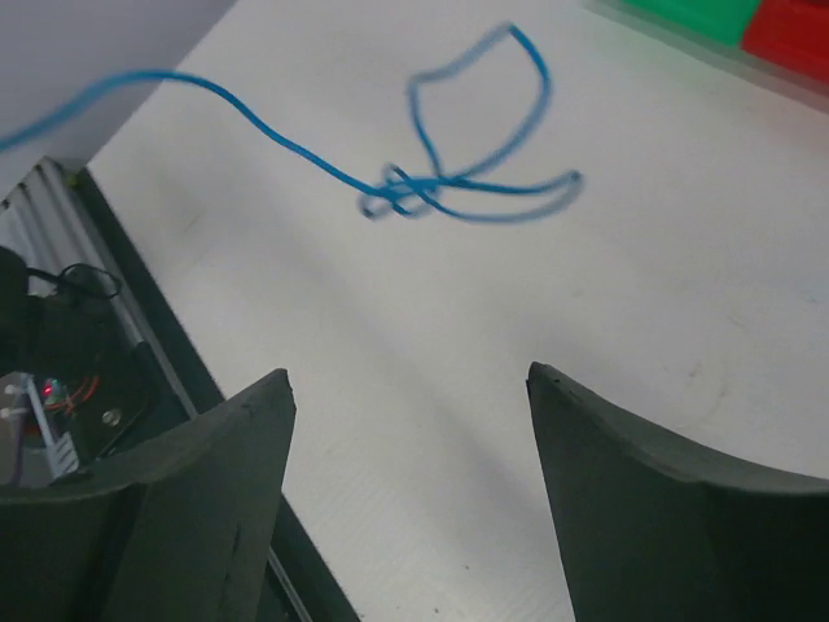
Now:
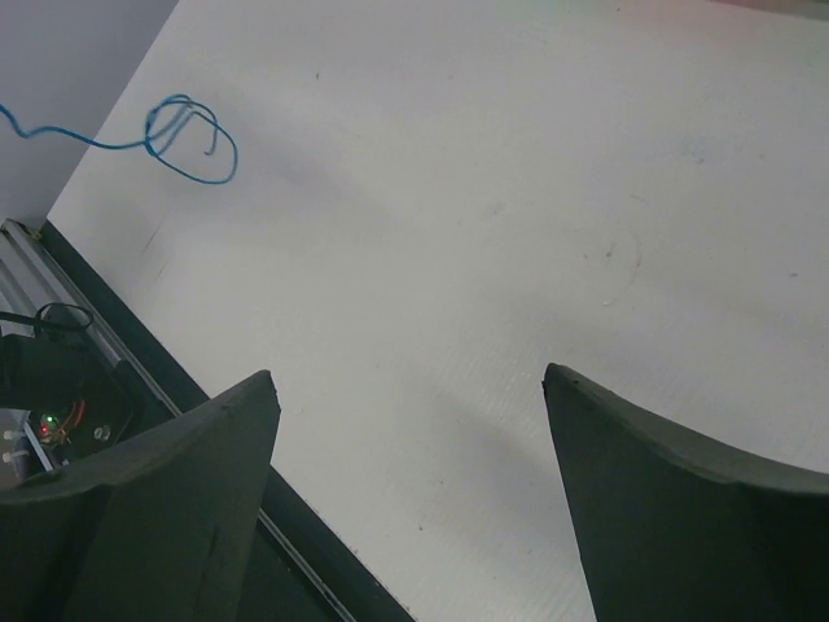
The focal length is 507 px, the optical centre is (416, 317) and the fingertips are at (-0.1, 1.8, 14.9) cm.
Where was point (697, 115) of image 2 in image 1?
[819, 252]
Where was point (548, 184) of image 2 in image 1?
[639, 282]
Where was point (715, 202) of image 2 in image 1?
[822, 351]
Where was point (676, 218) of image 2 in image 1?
[775, 356]
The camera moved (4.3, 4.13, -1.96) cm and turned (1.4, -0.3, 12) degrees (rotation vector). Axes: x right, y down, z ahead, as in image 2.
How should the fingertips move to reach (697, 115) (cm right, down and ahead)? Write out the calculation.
Match in image 1: (819, 252)
Lens distortion: small
Corrected for the turn = (819, 252) rotated by (-1.4, 0.3, -12) degrees = (800, 182)
Shift in x = 800 - 697 = 103 px
Pixels from centre = 800 - 416 = 384 px
Depth = (focal length * move right - pixels from centre * move ahead) / shift = (507 * 4.3 - 384 * (-1.96)) / 103 = (2180.1 - (-752.64)) / 103 = 2932.74 / 103 = 28.5 cm
Right of the camera ≈ 16.1 cm
Down from the camera ≈ -11.5 cm
Offset = (right, down, depth) - fingertips = (16.1, -11.5, 28.5) - (-0.1, 1.8, 14.9) = (16.2, -13.3, 13.6) cm
Would the fingertips close on that exact spot? no
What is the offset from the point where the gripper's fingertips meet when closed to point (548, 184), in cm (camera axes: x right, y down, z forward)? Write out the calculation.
Match in image 1: (639, 282)
Lens distortion: small
Corrected for the turn = (639, 282) rotated by (-1.4, 0.3, -12) degrees = (631, 248)
Shift in x = 631 - 548 = 83 px
Pixels from centre = 631 - 416 = 215 px
Depth = (focal length * move right - pixels from centre * move ahead) / shift = (507 * 4.3 - 215 * (-1.96)) / 83 = (2180.1 - (-421.4)) / 83 = 2601.5 / 83 = 31.3 cm
Right of the camera = (x - centre x) * depth / focal length = (548 - 416) * 31.3 / 507 = 8.1 cm
Down from the camera = (y - centre y) * depth / focal length = (184 - 317) * 31.3 / 507 = -8.2 cm
Offset = (right, down, depth) - fingertips = (8.1, -8.2, 31.3) - (-0.1, 1.8, 14.9) = (8.2, -10.0, 16.4) cm
Would the fingertips close on that exact spot? no
